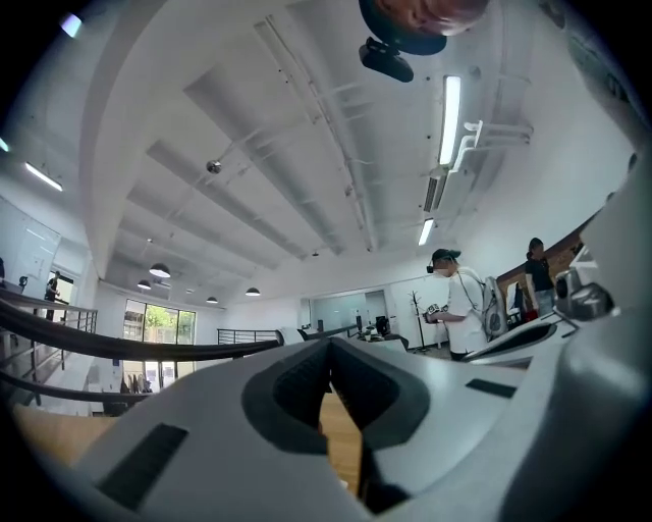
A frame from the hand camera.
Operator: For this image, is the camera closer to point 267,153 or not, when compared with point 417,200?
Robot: yes
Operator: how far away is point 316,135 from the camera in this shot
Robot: 6.3 ft
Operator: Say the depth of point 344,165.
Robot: 7.1 ft
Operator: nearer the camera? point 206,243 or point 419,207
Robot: point 419,207
